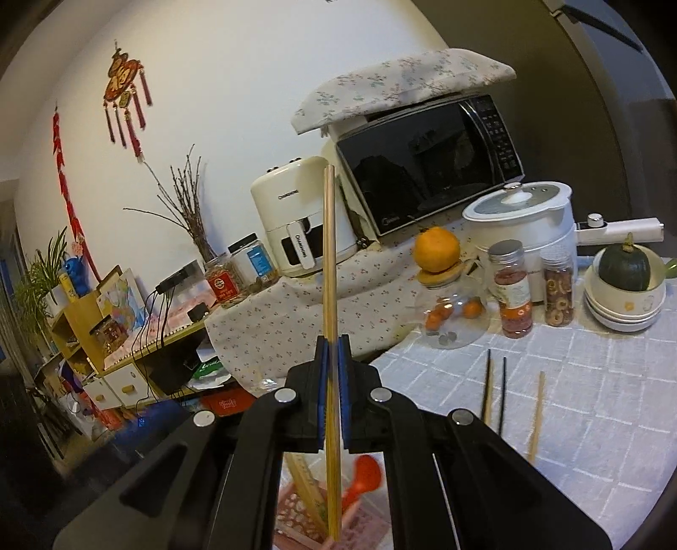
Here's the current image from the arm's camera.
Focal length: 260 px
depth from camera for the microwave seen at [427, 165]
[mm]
Close to 528 millimeters.
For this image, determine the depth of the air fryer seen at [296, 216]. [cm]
The depth is 62.8 centimeters.
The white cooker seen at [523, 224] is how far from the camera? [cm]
The white cooker seen at [523, 224] sits about 31.4 centimeters away.
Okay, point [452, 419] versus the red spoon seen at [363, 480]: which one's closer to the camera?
That's point [452, 419].
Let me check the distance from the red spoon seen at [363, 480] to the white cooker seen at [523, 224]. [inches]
Close to 15.3 inches.
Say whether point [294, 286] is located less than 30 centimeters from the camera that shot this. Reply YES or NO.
NO.
